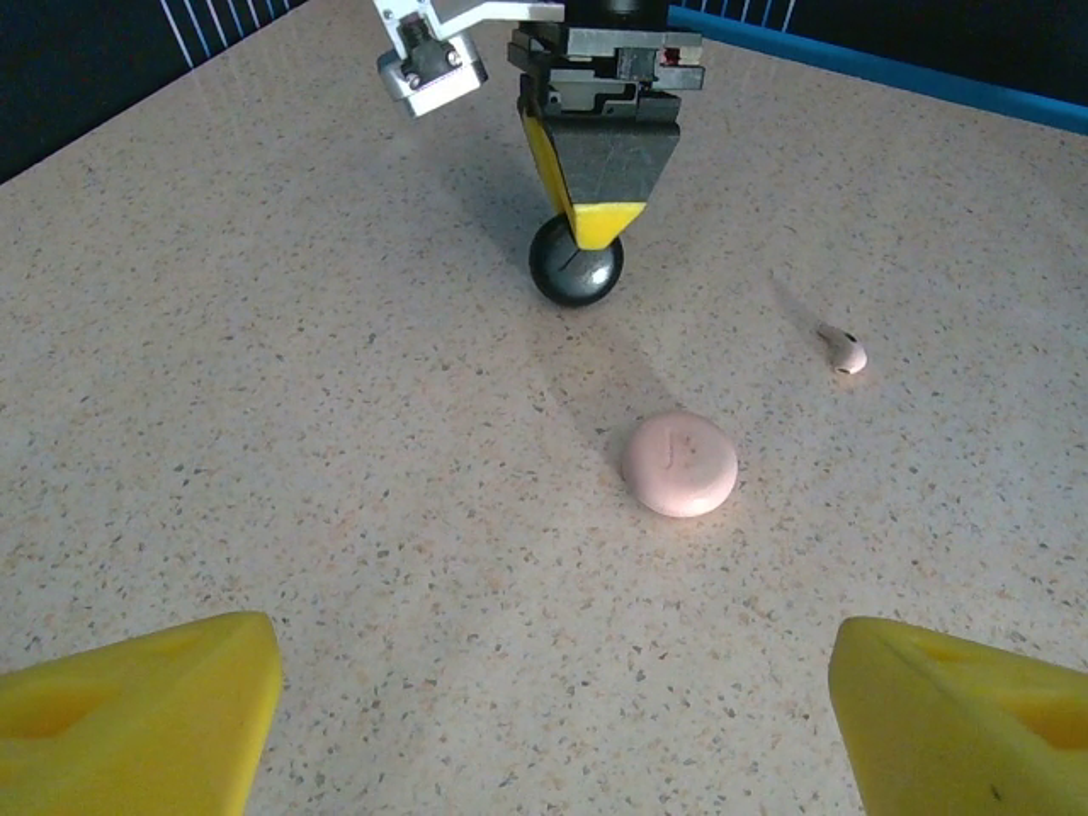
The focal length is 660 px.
Planning a pinch grasp on the pale pink round charging case at column 680, row 464: how wide is it in cm? A rough figure will do. Number only.
5

Which one is closer up, the pale pink round charging case at column 680, row 464 or the black round puck at column 577, row 266?
pale pink round charging case

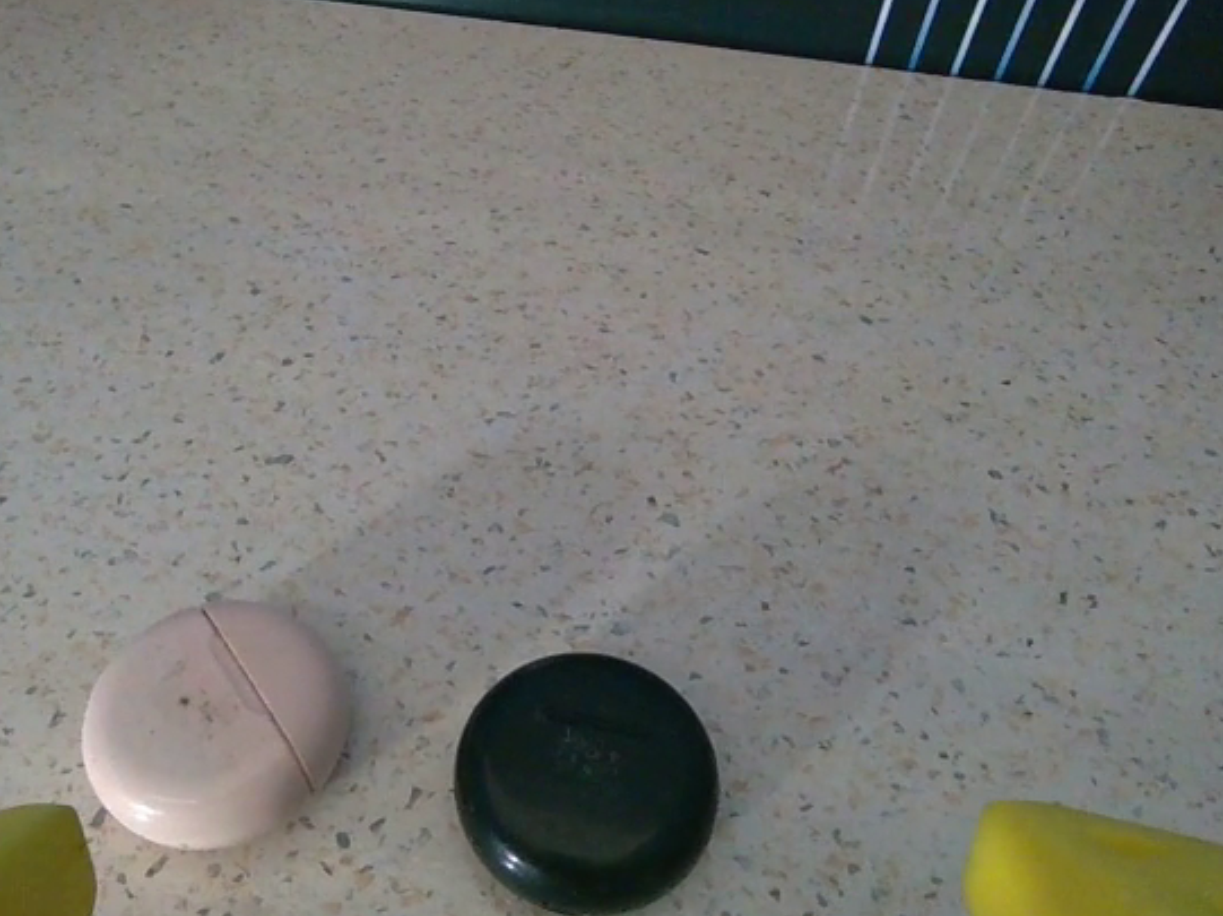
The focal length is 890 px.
Planning a pinch grasp on the black puck at column 586, row 779: how wide is it in cm? A rough figure will do. Number only.
5

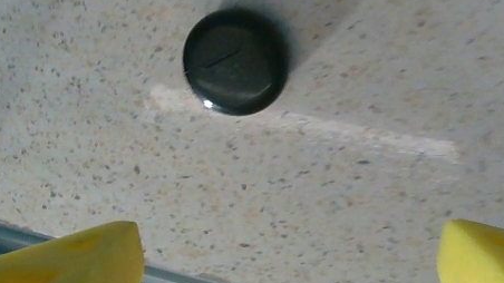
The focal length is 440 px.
Planning a pinch grasp on the black round puck at column 234, row 60: how wide is it in cm? A rough figure will do. Number only.
5

